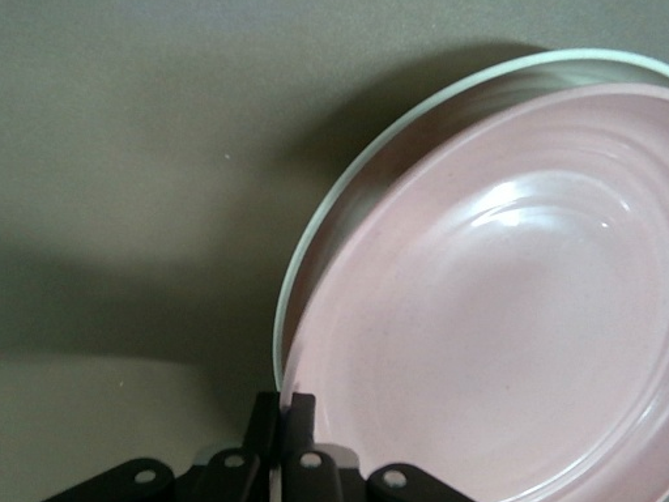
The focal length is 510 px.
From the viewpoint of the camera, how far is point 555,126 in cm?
14.9

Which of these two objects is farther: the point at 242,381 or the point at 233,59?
the point at 242,381

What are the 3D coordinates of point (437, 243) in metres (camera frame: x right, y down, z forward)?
(0.033, -0.002, 0.165)

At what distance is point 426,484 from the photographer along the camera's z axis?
0.358ft

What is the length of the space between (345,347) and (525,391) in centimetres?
8.0

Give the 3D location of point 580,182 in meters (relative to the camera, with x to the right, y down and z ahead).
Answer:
(0.080, -0.022, 0.166)

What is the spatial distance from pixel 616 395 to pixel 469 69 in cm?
14.2

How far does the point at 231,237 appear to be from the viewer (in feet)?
0.576

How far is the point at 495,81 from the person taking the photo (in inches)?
6.55

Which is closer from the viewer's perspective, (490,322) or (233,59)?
(233,59)

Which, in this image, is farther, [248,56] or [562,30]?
[562,30]

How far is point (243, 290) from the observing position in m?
0.185

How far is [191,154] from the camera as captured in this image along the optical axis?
16.0cm

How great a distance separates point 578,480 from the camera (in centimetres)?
21.4

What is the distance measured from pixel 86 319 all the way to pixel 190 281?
38 millimetres

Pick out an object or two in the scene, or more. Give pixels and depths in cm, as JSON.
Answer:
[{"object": "pink plate", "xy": [522, 309], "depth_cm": 18.4}]

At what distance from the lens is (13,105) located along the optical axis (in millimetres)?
141

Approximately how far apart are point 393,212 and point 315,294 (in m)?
0.034
